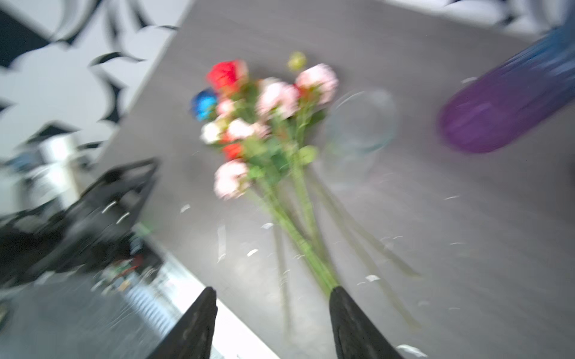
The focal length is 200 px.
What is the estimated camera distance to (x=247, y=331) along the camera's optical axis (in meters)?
0.40

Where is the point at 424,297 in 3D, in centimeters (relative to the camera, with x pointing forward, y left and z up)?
(33.5, -24.9, -18.1)

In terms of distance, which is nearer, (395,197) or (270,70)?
(395,197)

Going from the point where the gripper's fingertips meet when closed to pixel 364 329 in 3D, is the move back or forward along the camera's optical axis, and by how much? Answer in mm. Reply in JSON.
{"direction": "back", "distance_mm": 28}

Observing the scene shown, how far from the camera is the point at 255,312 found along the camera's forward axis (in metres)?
0.40

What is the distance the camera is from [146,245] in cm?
47.6

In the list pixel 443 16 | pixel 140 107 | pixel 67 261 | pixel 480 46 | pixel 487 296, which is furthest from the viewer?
pixel 140 107

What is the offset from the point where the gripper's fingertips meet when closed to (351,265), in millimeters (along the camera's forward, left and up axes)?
(276, -141, -94)

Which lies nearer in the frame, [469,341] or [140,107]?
[469,341]

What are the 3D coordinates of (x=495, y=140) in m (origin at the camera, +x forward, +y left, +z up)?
(0.292, -0.320, 0.056)

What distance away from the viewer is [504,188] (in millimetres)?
334

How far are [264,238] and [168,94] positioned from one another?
0.44 meters

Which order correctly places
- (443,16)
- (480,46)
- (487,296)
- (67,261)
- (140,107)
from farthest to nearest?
(140,107)
(443,16)
(480,46)
(487,296)
(67,261)

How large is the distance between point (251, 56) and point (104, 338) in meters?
0.71

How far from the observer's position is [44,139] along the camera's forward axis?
1.682 feet

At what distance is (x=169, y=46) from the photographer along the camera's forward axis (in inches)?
22.58

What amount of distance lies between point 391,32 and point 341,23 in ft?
0.35

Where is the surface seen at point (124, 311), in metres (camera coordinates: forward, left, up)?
(0.461, 0.344, -0.278)

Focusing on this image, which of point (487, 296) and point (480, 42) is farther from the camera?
point (480, 42)

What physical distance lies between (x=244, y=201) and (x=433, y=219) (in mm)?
356

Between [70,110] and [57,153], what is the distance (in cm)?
38.1

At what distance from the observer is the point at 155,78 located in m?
0.57

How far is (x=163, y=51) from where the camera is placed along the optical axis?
0.58 metres

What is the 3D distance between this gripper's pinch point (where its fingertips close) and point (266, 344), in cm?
37.5

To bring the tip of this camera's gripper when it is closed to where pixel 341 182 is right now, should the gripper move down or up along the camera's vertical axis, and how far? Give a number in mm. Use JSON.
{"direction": "up", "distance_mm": 48}

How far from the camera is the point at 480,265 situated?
1.064ft

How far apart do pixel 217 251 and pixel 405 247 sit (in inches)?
14.45
